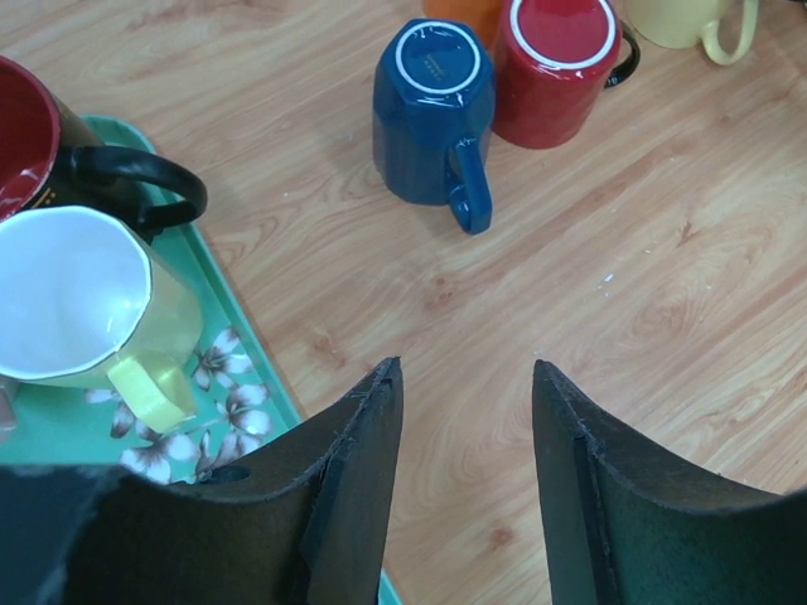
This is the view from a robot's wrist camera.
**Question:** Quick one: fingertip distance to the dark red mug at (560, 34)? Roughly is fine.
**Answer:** Approximately 283 millimetres.

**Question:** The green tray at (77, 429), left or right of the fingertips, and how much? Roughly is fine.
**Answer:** Left by 244 millimetres.

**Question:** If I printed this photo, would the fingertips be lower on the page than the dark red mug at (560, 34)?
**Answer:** Yes.

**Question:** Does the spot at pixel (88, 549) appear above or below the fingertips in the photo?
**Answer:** Below.

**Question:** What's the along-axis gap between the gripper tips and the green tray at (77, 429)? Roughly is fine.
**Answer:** Approximately 71 millimetres.

